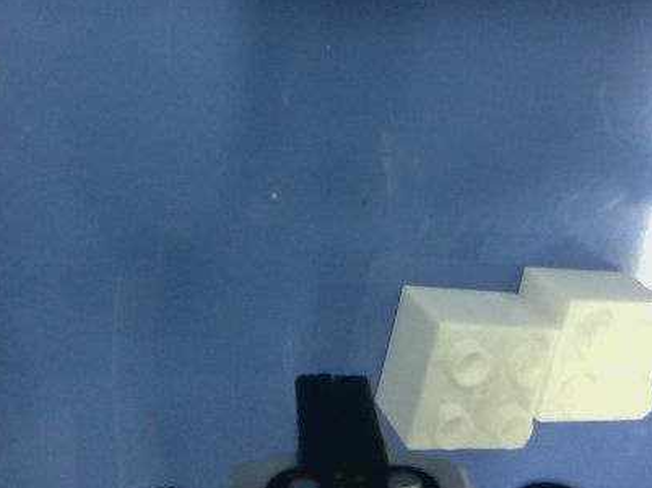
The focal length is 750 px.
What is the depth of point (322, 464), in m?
0.12
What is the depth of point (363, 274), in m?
0.18
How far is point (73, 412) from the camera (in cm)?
17.0
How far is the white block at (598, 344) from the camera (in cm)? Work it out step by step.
Actual span ≈ 3.6 cm
Opposite edges: (598, 272), (598, 418)
Apparent span = 418 − 272 = 146 px
Distance = focal length × actual span ÷ apparent span = 750 × 3.6 ÷ 146 = 18.5 cm
